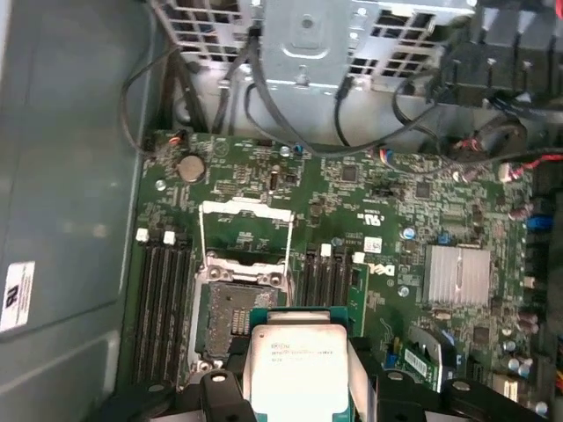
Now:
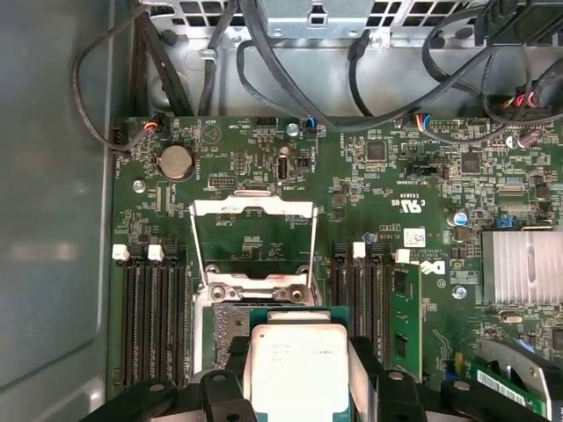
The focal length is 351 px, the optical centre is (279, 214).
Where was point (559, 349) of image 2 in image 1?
[477, 342]
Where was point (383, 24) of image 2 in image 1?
[366, 72]
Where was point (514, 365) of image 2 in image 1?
[426, 344]
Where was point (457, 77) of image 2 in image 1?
[416, 123]
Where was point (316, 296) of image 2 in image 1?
[290, 283]
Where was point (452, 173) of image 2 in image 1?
[407, 197]
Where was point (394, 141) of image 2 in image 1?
[364, 167]
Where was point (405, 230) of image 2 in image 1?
[366, 238]
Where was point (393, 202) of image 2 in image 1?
[359, 215]
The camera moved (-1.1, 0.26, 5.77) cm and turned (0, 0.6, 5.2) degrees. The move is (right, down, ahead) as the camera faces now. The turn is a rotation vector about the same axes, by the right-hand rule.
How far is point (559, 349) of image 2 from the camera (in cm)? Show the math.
Same point in image 1: (477, 342)
Lens distortion: small
Without the rotation = (477, 342) rotated by (0, -0.6, -5.2) degrees = (483, 323)
Shift in x = 483 - 559 = -76 px
Pixels from centre = 483 - 279 = 204 px
Depth = (focal length × move right - pixels from centre × move ahead) / shift = (351 × (-1.1) - 204 × 5.77) / (-76) = (-386.1 - 1177.08) / (-76) = -1563.18 / (-76) = 20.6 cm
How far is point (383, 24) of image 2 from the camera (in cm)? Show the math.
Same point in image 1: (366, 72)
Lens distortion: small
Without the rotation = (366, 72) rotated by (0, -0.6, -5.2) degrees = (349, 65)
Shift in y = 65 - 24 = 41 px
Pixels from centre = 65 - 214 = -149 px
Depth = (focal length × move down - pixels from centre × move ahead) / shift = (351 × 0.26 - (-149) × 5.77) / 41 = (91.26 - (-859.73)) / 41 = 950.99 / 41 = 23.2 cm
